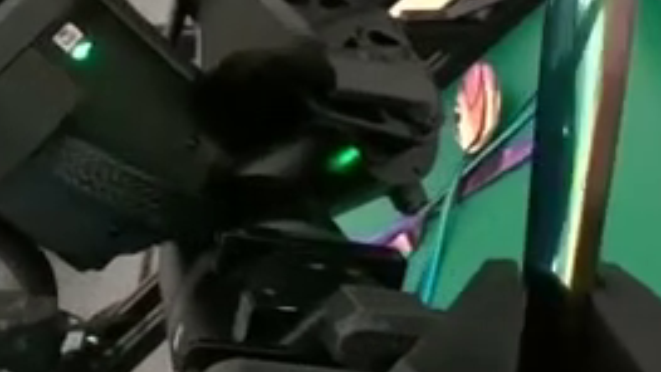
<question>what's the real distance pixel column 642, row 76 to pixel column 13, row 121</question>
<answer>0.358 m.</answer>
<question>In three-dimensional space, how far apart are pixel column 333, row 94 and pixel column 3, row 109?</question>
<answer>0.086 m.</answer>
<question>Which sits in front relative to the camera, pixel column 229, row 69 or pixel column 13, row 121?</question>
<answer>Pixel column 13, row 121.</answer>
